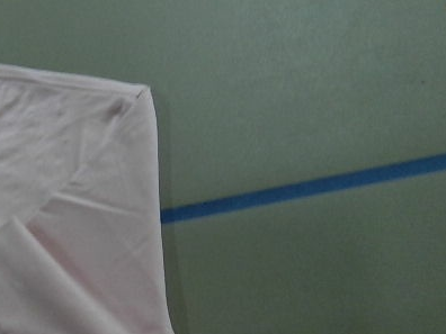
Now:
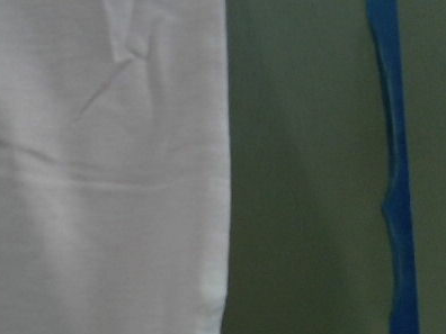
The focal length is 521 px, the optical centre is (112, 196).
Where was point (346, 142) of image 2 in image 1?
out of view
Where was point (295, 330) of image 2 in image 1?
out of view
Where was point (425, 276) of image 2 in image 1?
out of view
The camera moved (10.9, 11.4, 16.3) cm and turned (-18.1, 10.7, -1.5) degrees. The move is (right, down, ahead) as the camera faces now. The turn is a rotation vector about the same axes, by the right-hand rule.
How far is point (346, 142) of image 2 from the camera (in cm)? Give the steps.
Same point in image 1: out of view, so can't triangulate
Depth by eye ≈ 17.6 cm
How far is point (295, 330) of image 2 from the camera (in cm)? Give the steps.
Same point in image 1: out of view, so can't triangulate
Depth by eye ≈ 18.3 cm
